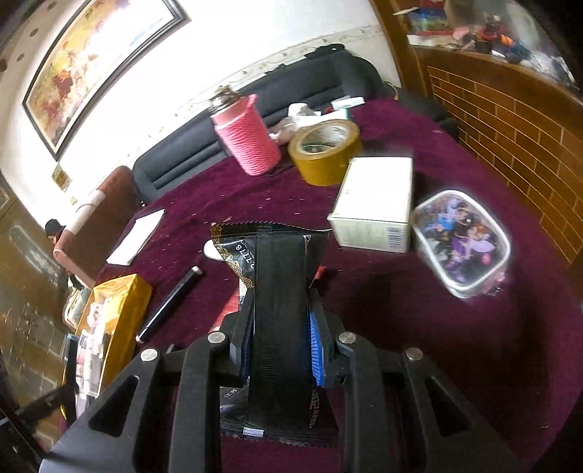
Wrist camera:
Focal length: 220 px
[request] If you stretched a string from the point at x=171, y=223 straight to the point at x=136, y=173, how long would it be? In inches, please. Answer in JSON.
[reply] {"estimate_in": 52.4}
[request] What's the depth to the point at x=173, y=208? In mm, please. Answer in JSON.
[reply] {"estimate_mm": 508}
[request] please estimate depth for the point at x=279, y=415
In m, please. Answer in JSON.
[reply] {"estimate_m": 0.071}
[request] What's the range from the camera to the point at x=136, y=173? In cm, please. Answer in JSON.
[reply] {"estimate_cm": 137.4}
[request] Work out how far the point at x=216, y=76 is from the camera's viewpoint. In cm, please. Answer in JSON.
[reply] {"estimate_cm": 114.9}
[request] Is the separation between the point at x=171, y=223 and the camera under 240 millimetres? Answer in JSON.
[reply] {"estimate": false}
